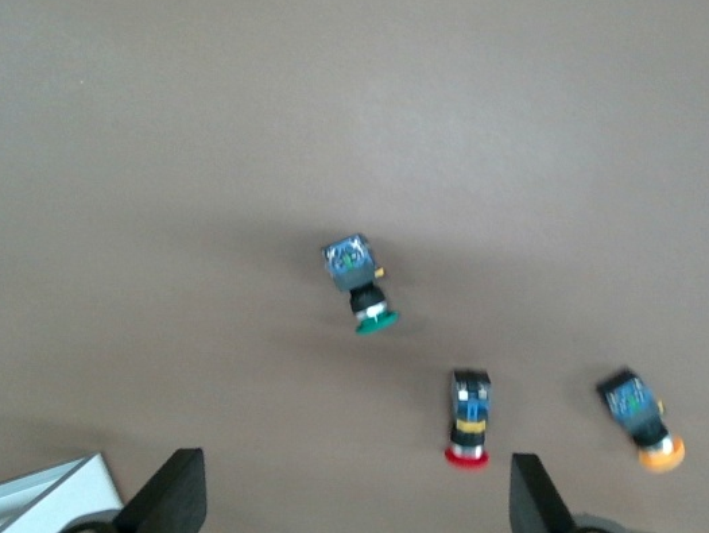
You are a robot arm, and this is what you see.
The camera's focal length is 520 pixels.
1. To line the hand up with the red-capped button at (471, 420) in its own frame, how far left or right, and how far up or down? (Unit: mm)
right 74 millimetres; down 89 millimetres
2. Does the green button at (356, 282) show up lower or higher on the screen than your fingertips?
higher
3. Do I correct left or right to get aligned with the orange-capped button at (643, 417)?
right
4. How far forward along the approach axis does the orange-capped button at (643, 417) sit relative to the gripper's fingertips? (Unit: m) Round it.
~0.26 metres
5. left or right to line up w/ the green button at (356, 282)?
left
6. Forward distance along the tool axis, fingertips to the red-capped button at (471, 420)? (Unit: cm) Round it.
~26 centimetres
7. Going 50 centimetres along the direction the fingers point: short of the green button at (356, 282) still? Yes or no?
no
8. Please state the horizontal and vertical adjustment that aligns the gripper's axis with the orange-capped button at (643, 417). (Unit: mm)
right 218 millimetres; down 88 millimetres
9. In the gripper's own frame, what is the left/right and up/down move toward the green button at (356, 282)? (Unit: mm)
left 19 millimetres; up 25 millimetres
